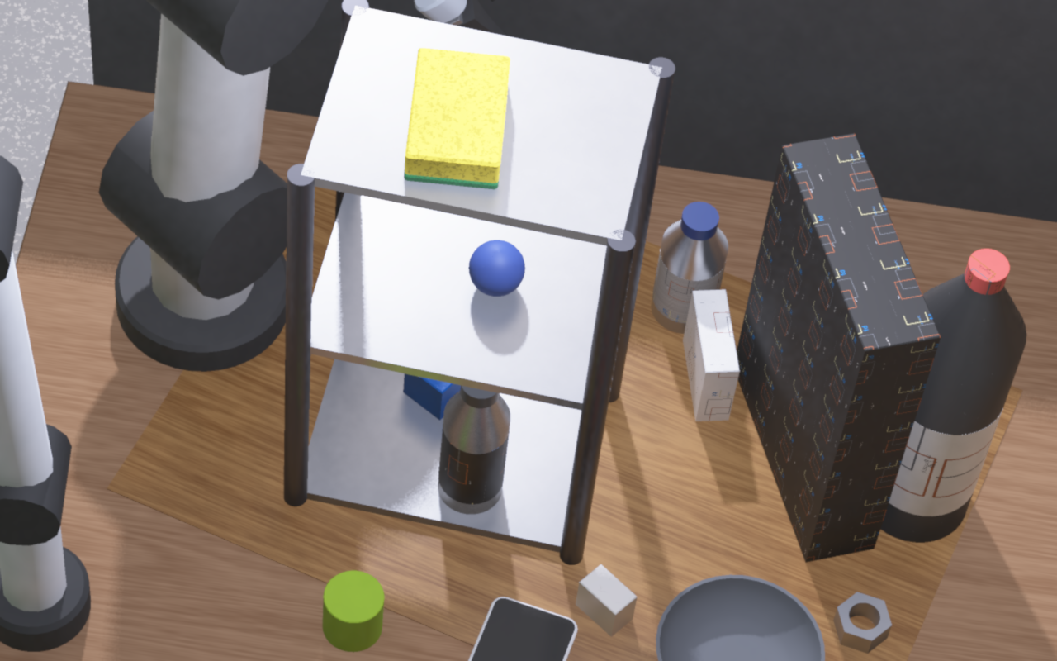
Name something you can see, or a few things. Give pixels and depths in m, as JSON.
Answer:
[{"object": "cylinder", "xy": [353, 611], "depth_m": 2.277}, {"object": "box", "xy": [833, 346], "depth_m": 2.218}]

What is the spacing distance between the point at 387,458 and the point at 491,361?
0.22 metres

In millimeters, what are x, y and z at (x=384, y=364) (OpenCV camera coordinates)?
(-107, 25, 2216)

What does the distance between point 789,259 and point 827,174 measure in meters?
0.08

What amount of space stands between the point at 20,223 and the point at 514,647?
4.221ft

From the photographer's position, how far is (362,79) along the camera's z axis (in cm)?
211.0

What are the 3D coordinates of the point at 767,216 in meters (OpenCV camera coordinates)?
(0.185, -0.088, 2.324)

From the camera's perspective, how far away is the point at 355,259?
226.7 cm

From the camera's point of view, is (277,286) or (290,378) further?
(277,286)

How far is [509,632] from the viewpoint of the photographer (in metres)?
2.32

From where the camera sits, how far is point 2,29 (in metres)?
3.57

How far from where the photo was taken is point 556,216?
80.73 inches

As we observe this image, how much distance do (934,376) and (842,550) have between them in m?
0.21

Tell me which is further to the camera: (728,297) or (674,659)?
(728,297)

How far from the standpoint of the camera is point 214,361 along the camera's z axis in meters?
2.44

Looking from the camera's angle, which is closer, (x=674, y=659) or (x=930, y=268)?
(x=674, y=659)

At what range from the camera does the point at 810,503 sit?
2.34 metres

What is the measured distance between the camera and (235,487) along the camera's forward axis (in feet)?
7.83
